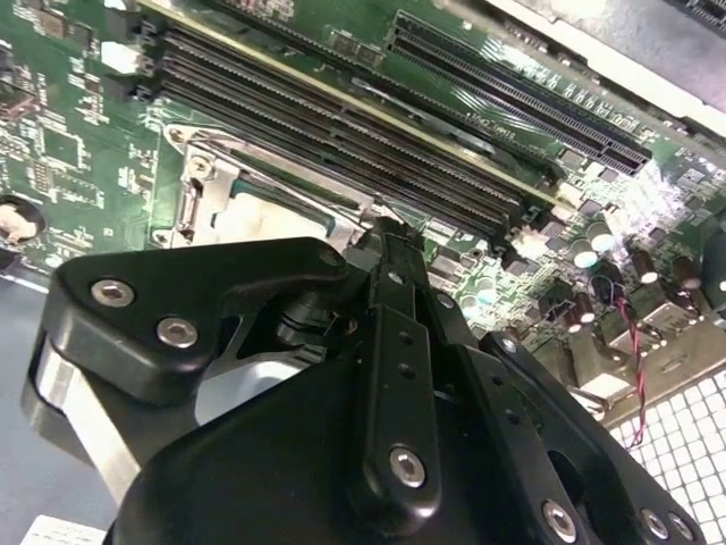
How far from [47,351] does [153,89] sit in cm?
10.8

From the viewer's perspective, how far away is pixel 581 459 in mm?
92

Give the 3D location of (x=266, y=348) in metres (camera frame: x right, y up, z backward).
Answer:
(-0.022, -0.018, -0.103)

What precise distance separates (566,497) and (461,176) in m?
0.115

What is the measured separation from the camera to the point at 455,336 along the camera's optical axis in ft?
0.360

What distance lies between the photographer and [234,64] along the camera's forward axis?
145mm

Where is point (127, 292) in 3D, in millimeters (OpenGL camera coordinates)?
(-38, -4, -72)

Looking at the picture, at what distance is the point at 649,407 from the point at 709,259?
6.3cm

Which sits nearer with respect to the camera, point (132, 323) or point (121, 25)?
point (132, 323)

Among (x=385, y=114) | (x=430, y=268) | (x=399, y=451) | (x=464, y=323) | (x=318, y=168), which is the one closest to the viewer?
(x=399, y=451)

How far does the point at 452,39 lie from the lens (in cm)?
13.4

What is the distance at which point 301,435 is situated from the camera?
6.8 cm

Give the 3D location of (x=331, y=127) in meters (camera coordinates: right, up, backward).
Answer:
(-0.010, 0.049, -0.155)

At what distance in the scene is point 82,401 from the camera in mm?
68

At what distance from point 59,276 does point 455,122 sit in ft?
0.405

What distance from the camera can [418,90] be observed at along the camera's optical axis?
145 millimetres

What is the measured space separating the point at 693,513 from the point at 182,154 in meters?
0.223

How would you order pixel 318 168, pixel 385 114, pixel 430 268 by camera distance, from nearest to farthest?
pixel 385 114 < pixel 318 168 < pixel 430 268

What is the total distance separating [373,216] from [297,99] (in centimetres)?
5.2

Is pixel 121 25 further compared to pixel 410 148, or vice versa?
pixel 410 148

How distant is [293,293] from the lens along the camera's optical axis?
10.2 cm

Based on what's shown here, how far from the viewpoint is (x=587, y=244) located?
0.560 feet

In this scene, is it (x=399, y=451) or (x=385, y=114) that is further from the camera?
(x=385, y=114)
